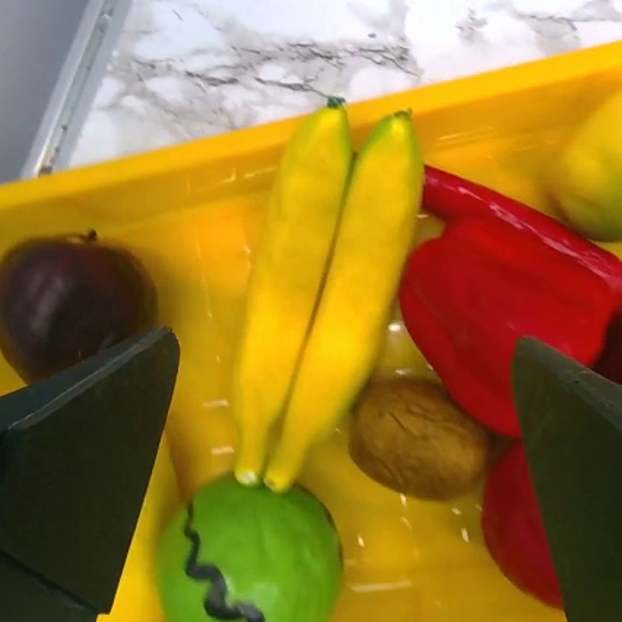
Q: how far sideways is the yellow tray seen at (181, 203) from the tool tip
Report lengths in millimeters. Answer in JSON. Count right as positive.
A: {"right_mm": -90}
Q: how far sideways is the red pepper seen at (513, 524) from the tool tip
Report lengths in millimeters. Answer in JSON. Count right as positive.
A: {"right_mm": 68}
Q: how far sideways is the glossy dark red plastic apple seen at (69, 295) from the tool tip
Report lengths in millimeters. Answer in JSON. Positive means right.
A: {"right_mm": -123}
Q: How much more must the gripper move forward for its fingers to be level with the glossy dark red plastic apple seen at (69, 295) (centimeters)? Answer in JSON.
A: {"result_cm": 7.3}
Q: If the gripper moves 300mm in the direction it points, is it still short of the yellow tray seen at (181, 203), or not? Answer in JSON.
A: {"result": false}
